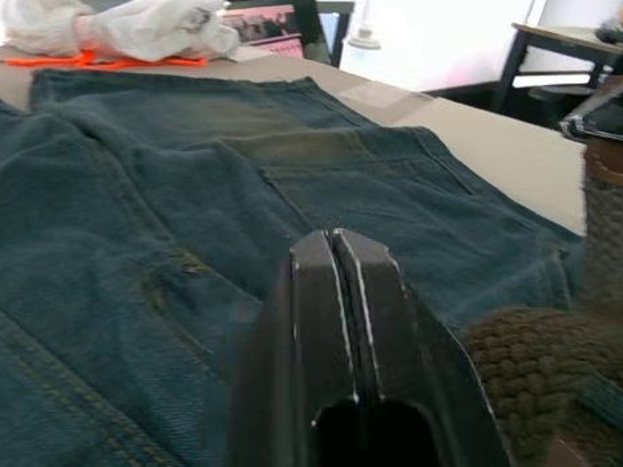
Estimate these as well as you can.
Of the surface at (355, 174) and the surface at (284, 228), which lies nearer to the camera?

The surface at (284, 228).

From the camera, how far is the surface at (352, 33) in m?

1.026 metres.

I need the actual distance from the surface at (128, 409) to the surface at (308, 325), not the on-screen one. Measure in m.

0.119 metres.

